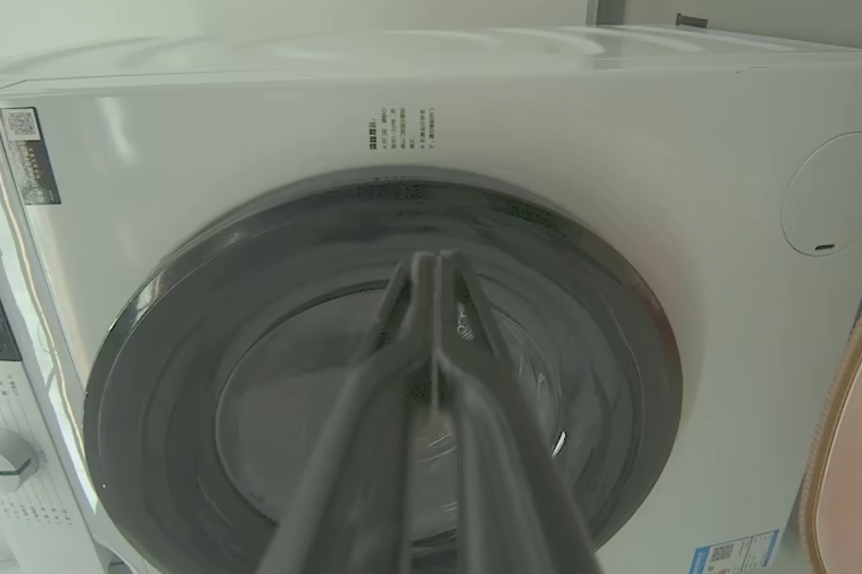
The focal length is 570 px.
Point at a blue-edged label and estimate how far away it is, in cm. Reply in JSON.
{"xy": [743, 555], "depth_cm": 63.9}
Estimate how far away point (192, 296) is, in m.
0.409
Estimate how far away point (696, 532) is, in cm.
61.3
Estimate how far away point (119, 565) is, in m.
0.574
